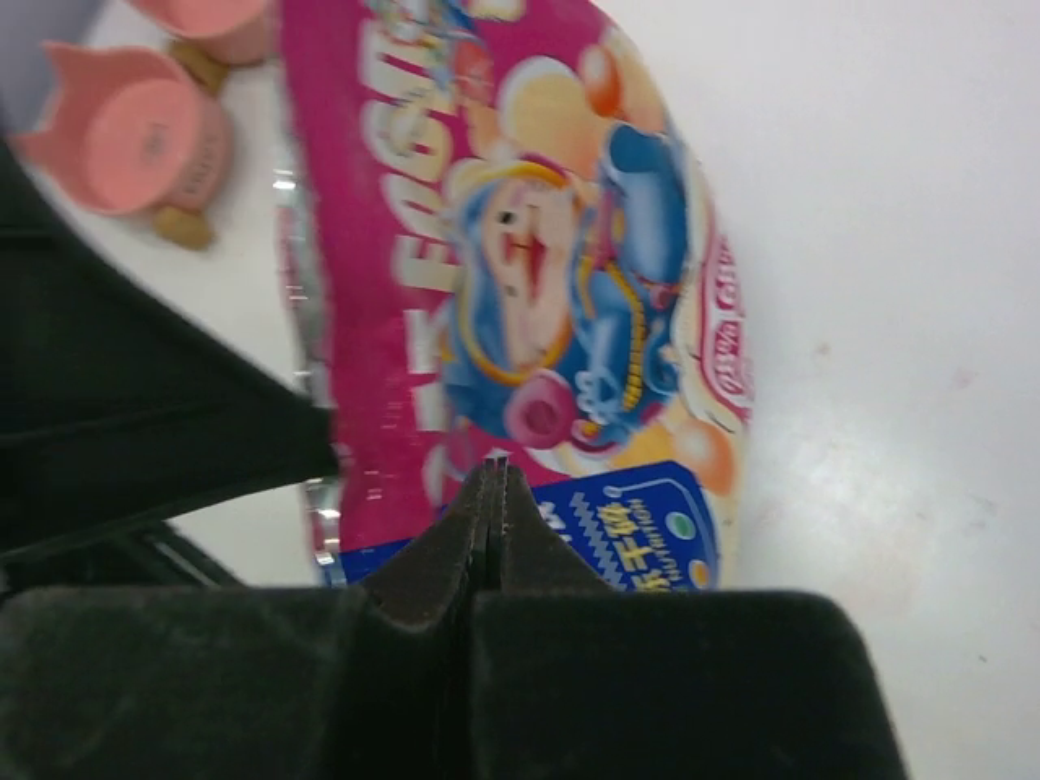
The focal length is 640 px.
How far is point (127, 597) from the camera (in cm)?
3.4
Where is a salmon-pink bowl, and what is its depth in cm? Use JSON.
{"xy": [132, 138], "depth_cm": 48.6}
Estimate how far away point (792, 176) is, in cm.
41.8
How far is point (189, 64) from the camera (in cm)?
47.8
